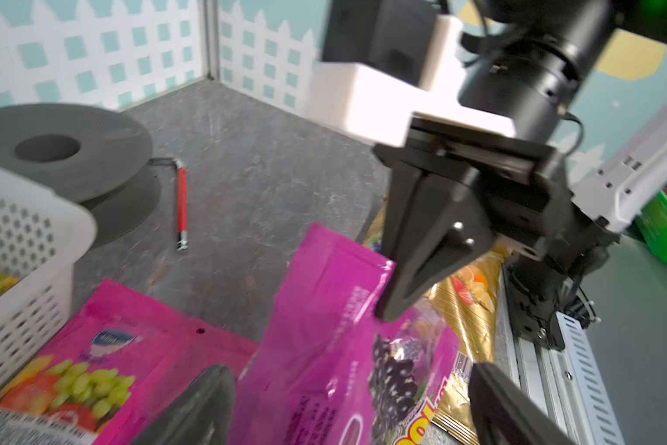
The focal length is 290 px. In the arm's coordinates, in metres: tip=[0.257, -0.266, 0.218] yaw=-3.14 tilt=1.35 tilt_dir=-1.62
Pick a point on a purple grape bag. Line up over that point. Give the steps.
Purple grape bag: pixel (340, 387)
Where the gripper would land: (321, 437)
Error right in the image: about 0.007 m
Error up in the image: about 0.016 m
Image right, in the arm's axes = (cos(yaw), sin(yaw)) = (cos(-3.14), sin(-3.14)) = (-1.000, -0.002)
Image up, in the arm's axes = (-sin(yaw), cos(yaw)) = (0.002, -1.000)
Move = error right * image right + error up * image up = 0.007 * (-1.000, -0.002) + 0.016 * (0.002, -1.000) = (-0.007, -0.016) m
Goal = tip + move = (0.257, -0.266) + (-0.007, -0.016) = (0.250, -0.282) m
Distance to move = sqrt((-0.007)^2 + (-0.016)^2) = 0.017 m
Lined up to begin with (within 0.02 m)? 0.017 < 0.02, so yes
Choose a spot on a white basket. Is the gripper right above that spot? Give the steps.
White basket: pixel (33, 242)
Where the gripper would land: (321, 437)
Error right in the image: about -0.255 m
Error up in the image: about 0.145 m
Image right, in the arm's axes = (cos(yaw), sin(yaw)) = (cos(-3.14), sin(-3.14)) = (-1.000, -0.002)
Image up, in the arm's axes = (-sin(yaw), cos(yaw)) = (0.002, -1.000)
Move = error right * image right + error up * image up = -0.255 * (-1.000, -0.002) + 0.145 * (0.002, -1.000) = (0.255, -0.144) m
Goal = tip + move = (0.257, -0.266) + (0.255, -0.144) = (0.512, -0.410) m
Distance to move = sqrt(0.255^2 + (-0.144)^2) = 0.293 m
Lined up (within 0.02 m)? 0.293 >= 0.02, so no
